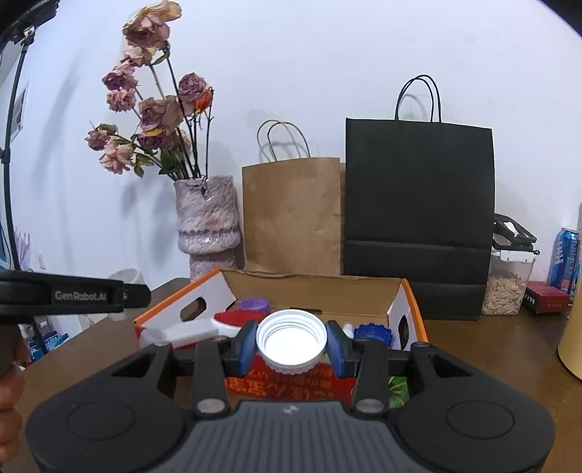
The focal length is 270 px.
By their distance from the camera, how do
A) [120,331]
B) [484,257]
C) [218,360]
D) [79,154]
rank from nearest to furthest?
[218,360], [484,257], [120,331], [79,154]

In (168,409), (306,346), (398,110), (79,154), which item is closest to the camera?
(168,409)

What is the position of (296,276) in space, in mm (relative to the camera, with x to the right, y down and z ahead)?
(6, 23, 450)

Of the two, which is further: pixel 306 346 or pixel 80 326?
pixel 80 326

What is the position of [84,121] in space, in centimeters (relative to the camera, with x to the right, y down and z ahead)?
(-75.3, -51.1, 65.8)

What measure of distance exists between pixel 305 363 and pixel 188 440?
0.280 ft

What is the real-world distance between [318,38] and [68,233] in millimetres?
1132

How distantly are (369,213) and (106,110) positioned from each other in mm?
868

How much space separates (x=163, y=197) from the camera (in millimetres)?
640

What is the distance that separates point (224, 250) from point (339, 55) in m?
0.471

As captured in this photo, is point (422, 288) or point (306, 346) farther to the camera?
point (422, 288)

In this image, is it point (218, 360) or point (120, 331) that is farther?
point (120, 331)

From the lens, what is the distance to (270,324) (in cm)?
13.9

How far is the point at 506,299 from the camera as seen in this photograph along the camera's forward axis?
370 millimetres

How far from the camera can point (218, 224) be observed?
0.494 meters

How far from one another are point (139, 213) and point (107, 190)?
0.181m

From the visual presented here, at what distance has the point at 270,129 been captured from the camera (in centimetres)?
50.7

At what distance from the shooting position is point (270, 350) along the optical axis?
0.423 ft

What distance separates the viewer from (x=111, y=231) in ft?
2.427

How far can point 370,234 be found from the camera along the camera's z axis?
412 millimetres

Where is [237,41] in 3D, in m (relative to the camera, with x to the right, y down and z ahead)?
(-0.128, -0.516, 0.464)

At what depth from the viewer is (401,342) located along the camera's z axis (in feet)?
1.007

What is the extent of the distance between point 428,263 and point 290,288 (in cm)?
23.5
